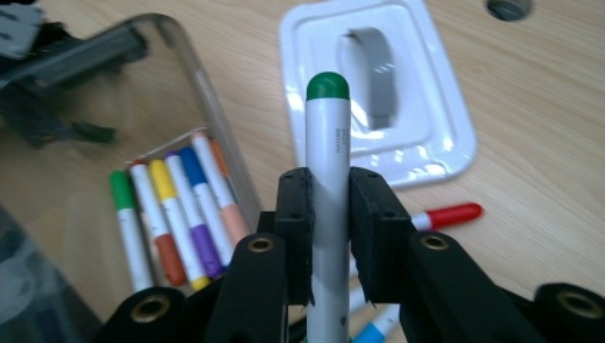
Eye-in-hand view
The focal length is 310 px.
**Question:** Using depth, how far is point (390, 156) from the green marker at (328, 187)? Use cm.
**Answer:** Approximately 21.2 centimeters

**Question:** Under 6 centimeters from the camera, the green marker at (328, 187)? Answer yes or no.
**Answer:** No

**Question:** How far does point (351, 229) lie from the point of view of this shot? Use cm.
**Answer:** Approximately 9.7 centimeters

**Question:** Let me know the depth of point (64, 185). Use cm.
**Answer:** Approximately 33.4 centimeters

